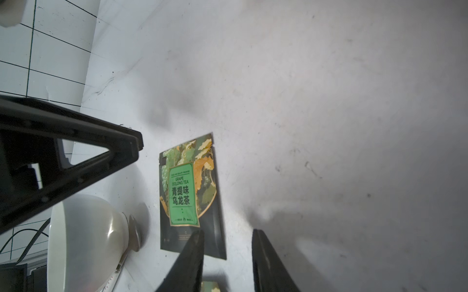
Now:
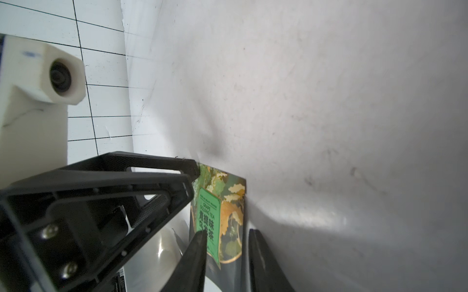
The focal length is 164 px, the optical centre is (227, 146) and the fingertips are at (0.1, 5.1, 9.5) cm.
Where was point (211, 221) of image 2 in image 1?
[185, 187]
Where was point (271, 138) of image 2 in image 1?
[256, 135]
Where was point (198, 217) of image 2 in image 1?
[171, 195]
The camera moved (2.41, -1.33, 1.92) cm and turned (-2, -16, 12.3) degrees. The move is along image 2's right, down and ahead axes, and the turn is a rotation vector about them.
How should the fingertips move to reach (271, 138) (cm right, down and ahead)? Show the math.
Match in image 1: (256, 135)
Lens distortion: small
Corrected for the turn = (256, 135) rotated by (2, 16, -12.3) degrees = (303, 116)
Parallax in x = 303 - 271 = 32 px
Pixels from centre = 303 - 227 = 76 px
Depth = (focal length * move right - pixels from centre * move ahead) / parallax = (164 * 2.41 - 76 * 1.92) / 32 = (395.24 - 145.92) / 32 = 249.32 / 32 = 7.8 cm
Right of the camera = (x - centre x) * depth / focal length = (271 - 227) * 7.8 / 164 = 2.1 cm
Down from the camera = (y - centre y) * depth / focal length = (138 - 146) * 7.8 / 164 = -0.4 cm
Offset = (right, down, depth) - fingertips = (2.1, -0.4, 7.8) - (0.1, 5.1, 9.5) = (2.0, -5.5, -1.7) cm
Between the fingers? no
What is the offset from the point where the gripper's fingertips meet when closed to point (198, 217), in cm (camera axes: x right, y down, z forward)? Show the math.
Match in image 1: (171, 195)
Lens distortion: small
Corrected for the turn = (171, 195) rotated by (2, 16, -12.3) degrees = (229, 192)
Parallax in x = 229 - 198 = 31 px
Pixels from centre = 229 - 227 = 2 px
Depth = (focal length * move right - pixels from centre * move ahead) / parallax = (164 * 2.41 - 2 * 1.92) / 31 = (395.24 - 3.84) / 31 = 391.4 / 31 = 12.6 cm
Right of the camera ~ -2.2 cm
Down from the camera ~ 5.1 cm
Offset = (right, down, depth) - fingertips = (-2.2, 5.1, 12.6) - (0.1, 5.1, 9.5) = (-2.3, 0.0, 3.1) cm
Between the fingers? no
